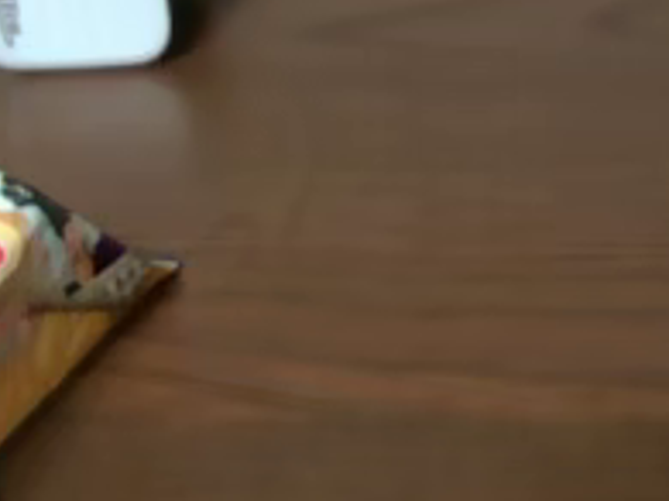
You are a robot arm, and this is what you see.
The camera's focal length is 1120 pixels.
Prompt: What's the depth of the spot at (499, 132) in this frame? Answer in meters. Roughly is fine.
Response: 0.44

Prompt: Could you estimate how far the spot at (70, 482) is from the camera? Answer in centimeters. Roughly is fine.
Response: 33

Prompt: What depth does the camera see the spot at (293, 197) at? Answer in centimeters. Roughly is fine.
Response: 42

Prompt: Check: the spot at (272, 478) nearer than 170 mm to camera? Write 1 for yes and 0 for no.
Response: 0

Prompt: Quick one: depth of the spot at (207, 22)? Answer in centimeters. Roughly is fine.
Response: 55

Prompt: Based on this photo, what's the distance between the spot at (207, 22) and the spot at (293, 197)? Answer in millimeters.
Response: 160

